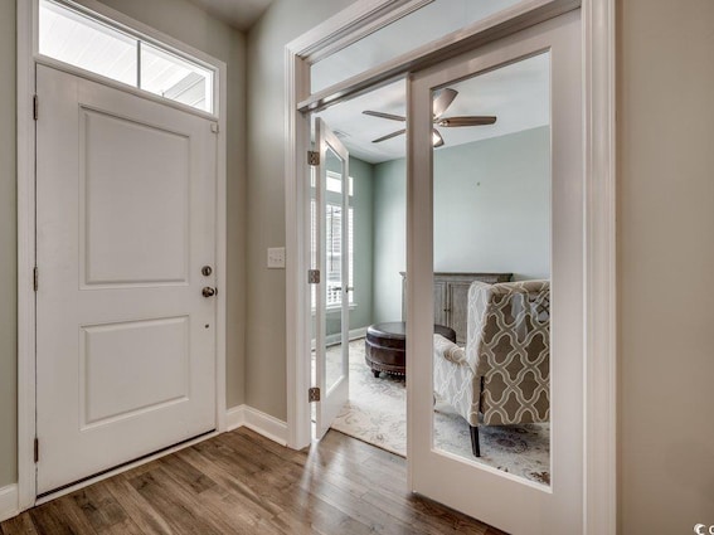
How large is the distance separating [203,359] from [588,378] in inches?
80.6

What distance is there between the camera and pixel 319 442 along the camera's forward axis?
2205 mm

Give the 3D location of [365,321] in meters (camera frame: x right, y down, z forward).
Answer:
(0.12, 0.87, 5.55)

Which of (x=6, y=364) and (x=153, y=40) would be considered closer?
(x=6, y=364)

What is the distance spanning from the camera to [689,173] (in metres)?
1.10

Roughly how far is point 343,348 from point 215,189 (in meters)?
1.48

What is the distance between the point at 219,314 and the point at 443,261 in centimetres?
149

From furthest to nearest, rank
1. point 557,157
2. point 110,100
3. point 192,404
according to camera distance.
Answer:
point 192,404, point 110,100, point 557,157

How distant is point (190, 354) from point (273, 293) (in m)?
0.64

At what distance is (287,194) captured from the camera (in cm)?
214

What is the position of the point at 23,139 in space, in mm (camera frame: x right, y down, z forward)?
(-1531, -588, 1507)

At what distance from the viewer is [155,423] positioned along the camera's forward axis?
1975 millimetres

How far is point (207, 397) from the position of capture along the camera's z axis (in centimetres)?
222

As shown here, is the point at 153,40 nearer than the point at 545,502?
No

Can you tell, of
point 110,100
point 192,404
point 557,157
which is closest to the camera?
point 557,157

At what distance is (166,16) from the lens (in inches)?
79.9

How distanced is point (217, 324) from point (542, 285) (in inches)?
75.3

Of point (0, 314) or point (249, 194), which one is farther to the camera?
point (249, 194)

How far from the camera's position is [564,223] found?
1.35 meters

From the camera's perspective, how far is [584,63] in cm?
123

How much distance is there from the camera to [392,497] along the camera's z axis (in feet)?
5.51

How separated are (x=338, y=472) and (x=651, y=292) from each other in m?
1.64

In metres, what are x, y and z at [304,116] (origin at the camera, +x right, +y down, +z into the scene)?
(-0.34, -0.95, 2.15)
